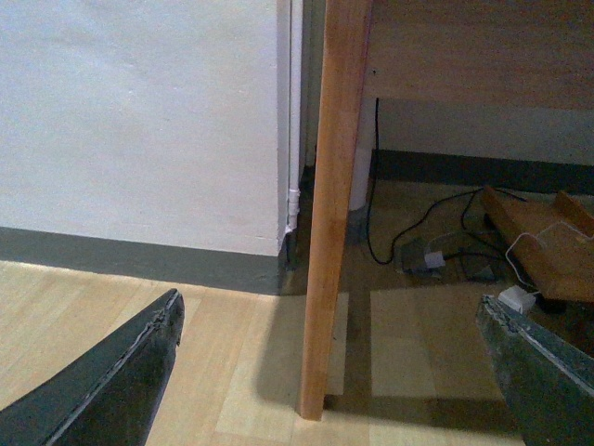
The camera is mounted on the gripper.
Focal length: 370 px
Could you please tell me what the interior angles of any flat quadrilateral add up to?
They add up to 360 degrees.

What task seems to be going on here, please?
No clear task is visible, though the open gripper is facing the area beneath a piece of wooden furniture.

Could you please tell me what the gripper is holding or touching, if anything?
Nothing that can be seen.

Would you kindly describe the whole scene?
The view is low in a room with a pale, wood-toned floor, a white wall and a dark grey baseboard. A reddish-brown wooden post stands near the middle, joined to a wooden panel at the upper right. In the shadow behind it are black cables, some plugs or adapters and a brown wooden object, while two dark gripper fingers show at the lower corners.

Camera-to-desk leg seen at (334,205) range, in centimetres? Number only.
38.8

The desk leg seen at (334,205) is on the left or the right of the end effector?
right

